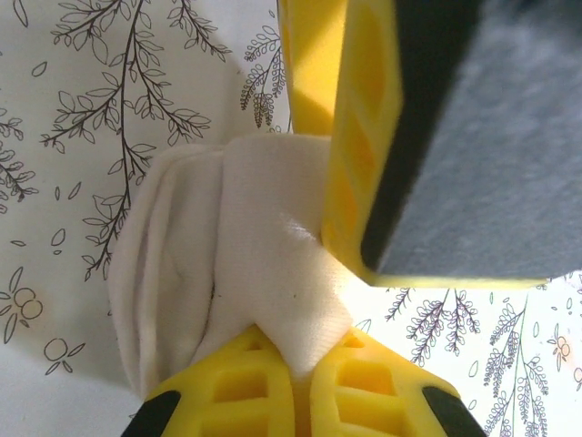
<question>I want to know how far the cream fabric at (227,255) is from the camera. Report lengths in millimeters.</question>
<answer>Somewhere near 89 millimeters.</answer>
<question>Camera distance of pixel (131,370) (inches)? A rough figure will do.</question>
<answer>Around 4 inches.</answer>
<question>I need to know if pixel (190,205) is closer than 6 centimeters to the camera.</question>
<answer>no</answer>
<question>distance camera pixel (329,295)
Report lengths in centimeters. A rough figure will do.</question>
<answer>Looks like 8 centimeters.</answer>
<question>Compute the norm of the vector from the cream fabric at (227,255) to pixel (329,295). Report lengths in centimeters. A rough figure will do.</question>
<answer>Around 3 centimeters, point to point.</answer>
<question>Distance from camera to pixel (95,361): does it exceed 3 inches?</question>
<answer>yes</answer>
